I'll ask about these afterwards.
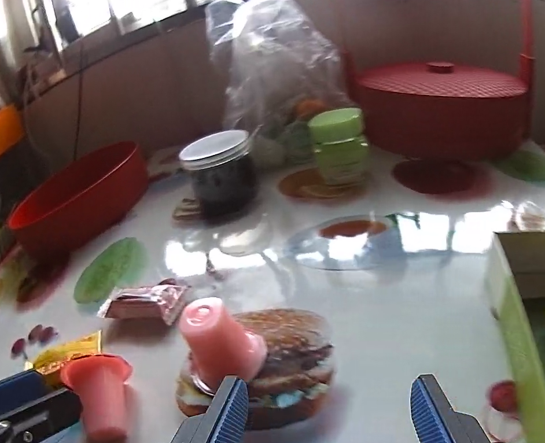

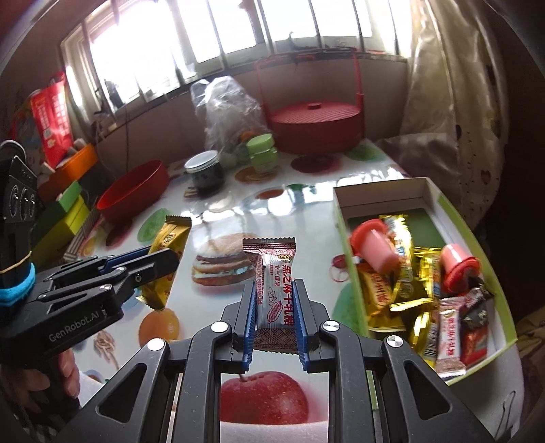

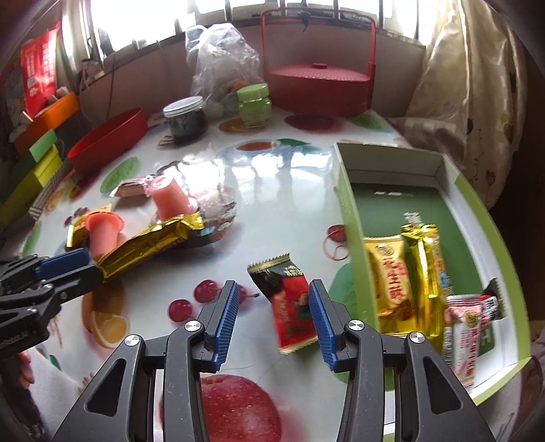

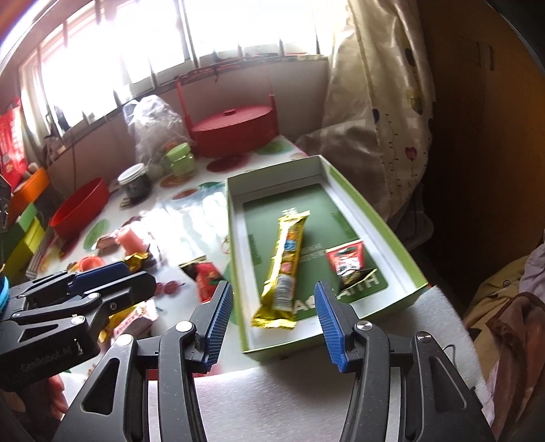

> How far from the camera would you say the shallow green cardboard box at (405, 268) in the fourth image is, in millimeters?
153 mm
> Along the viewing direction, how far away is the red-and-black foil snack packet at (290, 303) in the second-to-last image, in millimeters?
115 mm
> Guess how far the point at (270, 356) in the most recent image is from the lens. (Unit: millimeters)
136 mm
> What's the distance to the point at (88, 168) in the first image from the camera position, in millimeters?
521 mm
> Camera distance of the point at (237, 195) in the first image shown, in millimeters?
343 mm
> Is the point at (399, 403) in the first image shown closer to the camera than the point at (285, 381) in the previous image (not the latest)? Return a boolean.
false
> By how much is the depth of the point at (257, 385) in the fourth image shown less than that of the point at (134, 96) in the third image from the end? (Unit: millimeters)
332 mm
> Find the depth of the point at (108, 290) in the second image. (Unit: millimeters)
77 mm
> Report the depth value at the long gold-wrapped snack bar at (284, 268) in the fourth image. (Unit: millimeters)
180 mm
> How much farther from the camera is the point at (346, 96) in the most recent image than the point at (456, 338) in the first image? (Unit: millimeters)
389 mm
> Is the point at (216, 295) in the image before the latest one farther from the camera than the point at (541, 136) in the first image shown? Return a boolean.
false
